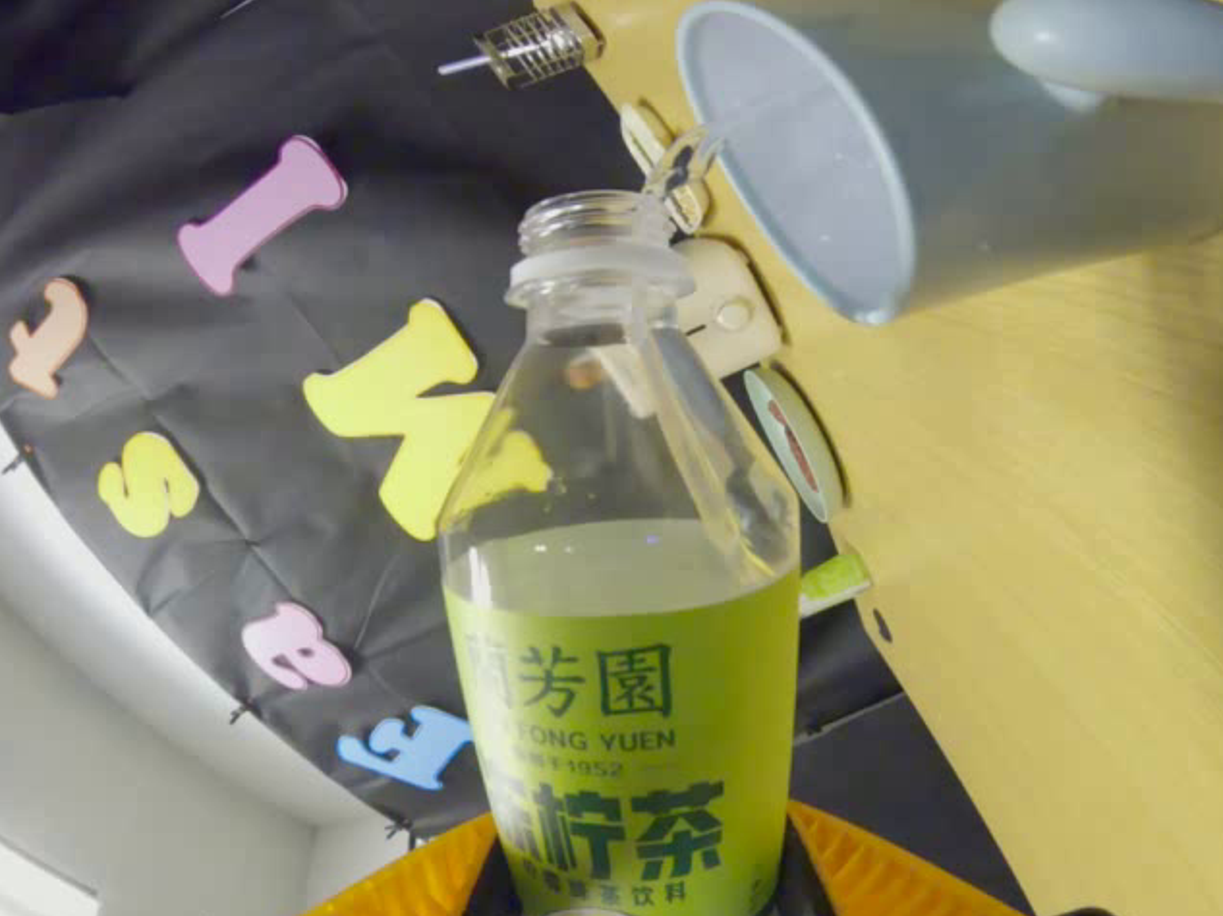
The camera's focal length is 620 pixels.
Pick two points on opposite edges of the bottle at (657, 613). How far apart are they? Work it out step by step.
Real size ~ 5.4 cm
Endpoints: (449, 613), (796, 613)
Size in the image = 796 - 449 = 347 px
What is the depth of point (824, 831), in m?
0.115
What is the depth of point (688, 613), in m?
0.085
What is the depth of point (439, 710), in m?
1.239
